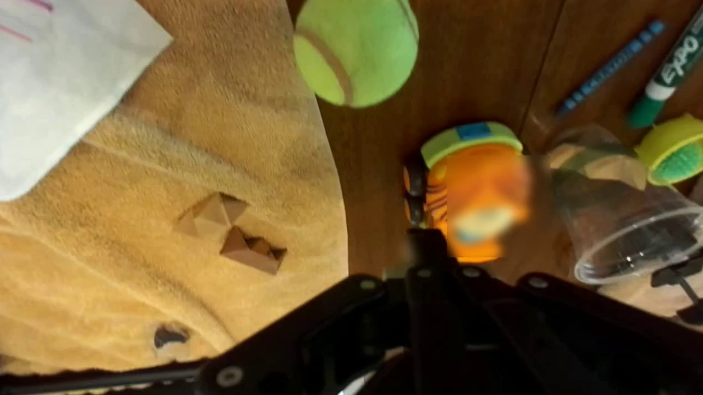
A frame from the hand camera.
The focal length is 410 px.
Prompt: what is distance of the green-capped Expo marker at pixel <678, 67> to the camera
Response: 27.5 centimetres

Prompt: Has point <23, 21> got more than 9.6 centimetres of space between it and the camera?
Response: Yes

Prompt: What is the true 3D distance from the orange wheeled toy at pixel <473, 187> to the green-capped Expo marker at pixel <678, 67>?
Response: 15.8 centimetres

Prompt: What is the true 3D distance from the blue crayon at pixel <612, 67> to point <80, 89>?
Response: 32.2 centimetres

